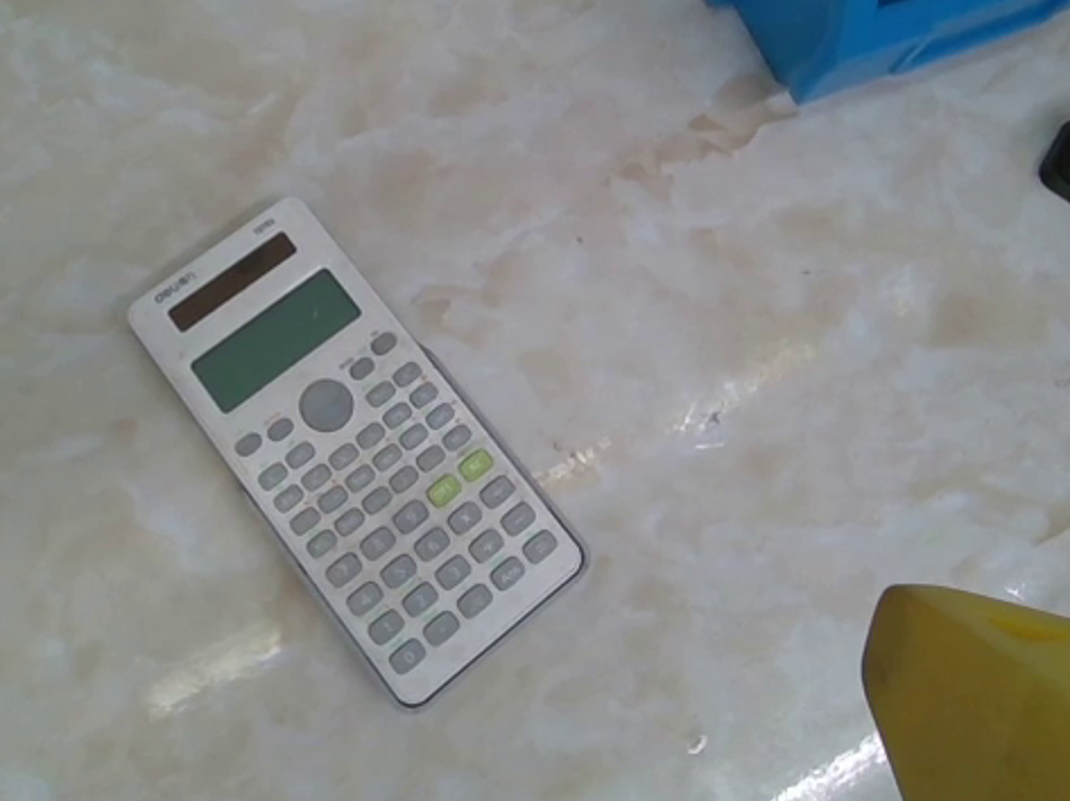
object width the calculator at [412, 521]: 7.8 centimeters
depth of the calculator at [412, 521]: 29.8 centimeters
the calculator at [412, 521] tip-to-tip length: 16.8 centimeters
